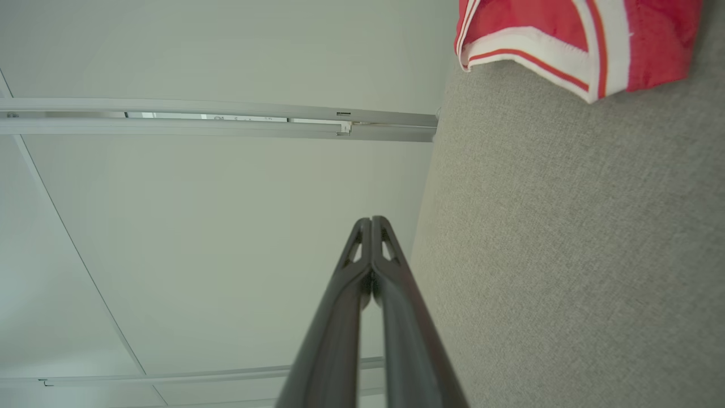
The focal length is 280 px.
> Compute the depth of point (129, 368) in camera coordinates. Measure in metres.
It's 0.73 m away.
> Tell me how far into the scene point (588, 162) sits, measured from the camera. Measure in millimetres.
169 mm, roughly.
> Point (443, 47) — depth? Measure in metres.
Roughly 0.53 m.
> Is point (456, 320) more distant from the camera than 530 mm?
no
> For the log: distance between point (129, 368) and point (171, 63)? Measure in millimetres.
Looks like 801 mm.
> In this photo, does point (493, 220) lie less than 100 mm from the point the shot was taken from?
no
